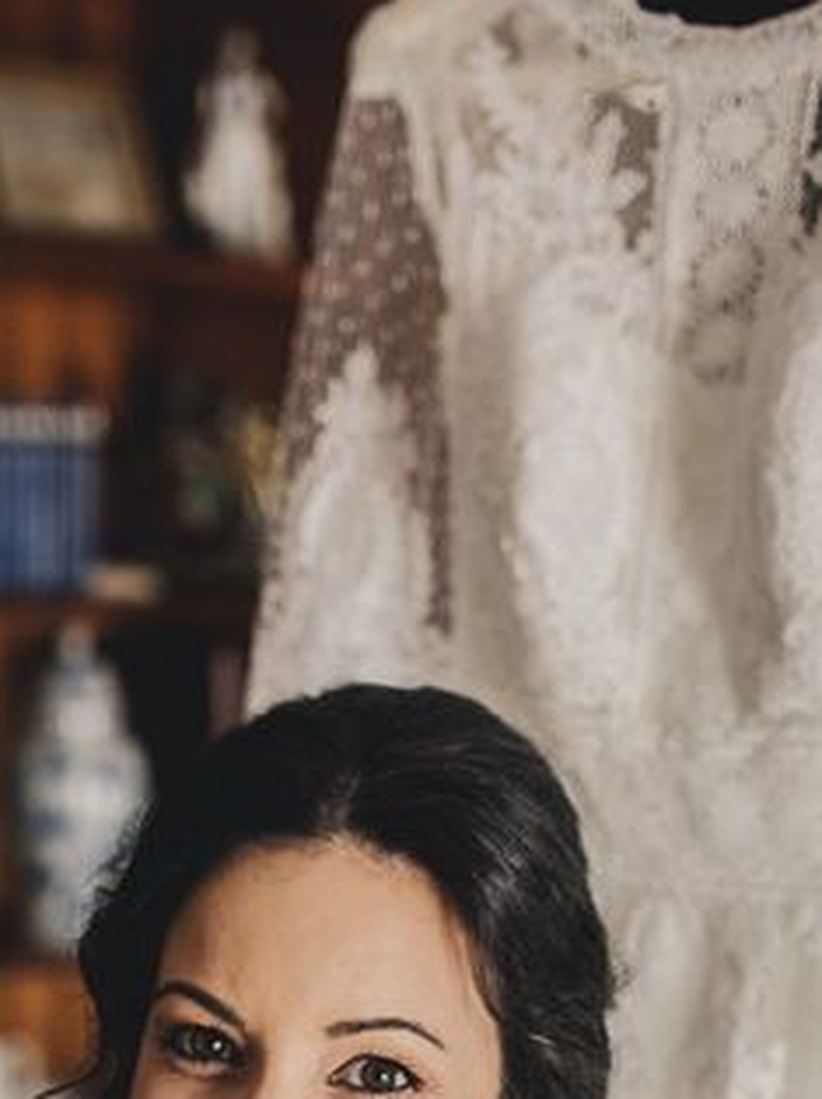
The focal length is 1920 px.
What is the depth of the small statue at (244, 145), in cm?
293.6
